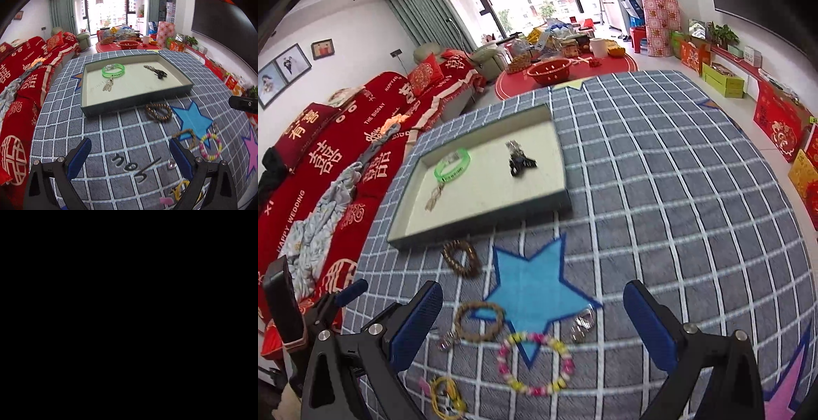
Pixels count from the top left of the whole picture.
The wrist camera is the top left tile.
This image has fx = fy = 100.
Question: What's the distance from my viewpoint to the spot at 122,136? In cm, please. Leave out the unit.
Answer: 17.9

Question: Is the distance from the camera to the checked bench seen at 113,129 smaller than the distance from the camera to the spot at 139,176? Return a boolean.
Answer: False

Question: For the tray seen at 132,100 and the spot at 56,65, whose distance to the camera is larger?
Answer: spot at 56,65

Question: Estimate the camera's range to the spot at 195,107. In cm, please. Leave out the unit.
Answer: 22.2

Question: how far between the tray seen at 132,100 and the checked bench seen at 113,129
In cm, please. Leave out the unit.
Answer: 7.0

Question: the depth at the spot at 88,74? In cm, please. Leave out the unit.
Answer: 30.7

Question: Depth of the spot at 155,31 from the viewer? In cm, please. Leave out the unit.
Answer: 227.1

Question: The spot at 206,115 is how far from the camera? In cm, please. Leave out the unit.
Answer: 20.6

